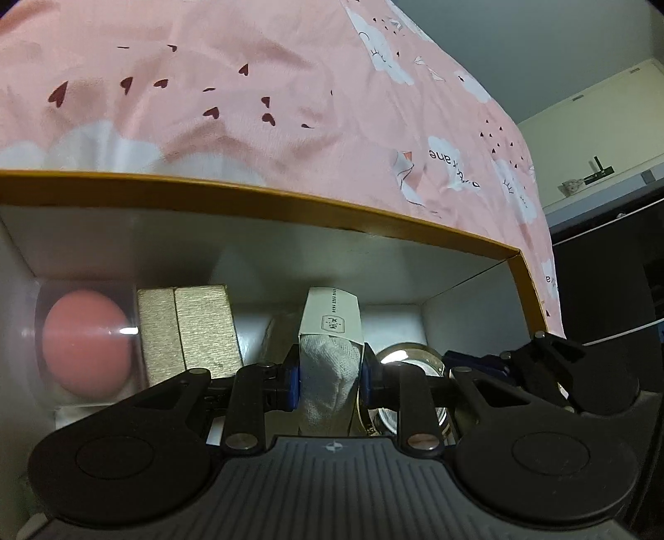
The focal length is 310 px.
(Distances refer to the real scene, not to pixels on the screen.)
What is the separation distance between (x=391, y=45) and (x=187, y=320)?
24.99 inches

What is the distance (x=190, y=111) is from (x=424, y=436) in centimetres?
19.7

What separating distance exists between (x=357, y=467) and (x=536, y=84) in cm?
256.0

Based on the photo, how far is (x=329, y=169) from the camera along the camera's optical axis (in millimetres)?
207

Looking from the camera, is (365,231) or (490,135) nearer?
(365,231)

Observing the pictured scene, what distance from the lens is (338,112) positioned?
280 millimetres

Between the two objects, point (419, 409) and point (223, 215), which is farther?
point (223, 215)

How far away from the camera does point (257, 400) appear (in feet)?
0.256

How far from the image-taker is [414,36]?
2.226 ft

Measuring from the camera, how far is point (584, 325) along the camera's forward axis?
4.739ft

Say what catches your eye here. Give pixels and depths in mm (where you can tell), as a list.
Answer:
- gold block (191, 328): 118 mm
- gold-rimmed white box (291, 204): 103 mm
- pink sponge (83, 347): 96 mm
- pink bedsheet (249, 104): 176 mm
- tin (409, 359)

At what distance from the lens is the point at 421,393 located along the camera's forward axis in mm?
81

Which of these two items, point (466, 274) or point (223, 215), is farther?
point (466, 274)

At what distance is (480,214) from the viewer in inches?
18.50

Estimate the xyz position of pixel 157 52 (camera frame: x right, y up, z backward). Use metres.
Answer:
(-0.123, 0.157, -0.146)

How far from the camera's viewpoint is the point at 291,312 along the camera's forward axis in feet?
0.657

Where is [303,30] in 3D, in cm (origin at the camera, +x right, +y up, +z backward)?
(-3.5, 28.0, -26.8)

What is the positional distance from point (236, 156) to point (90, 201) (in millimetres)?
102
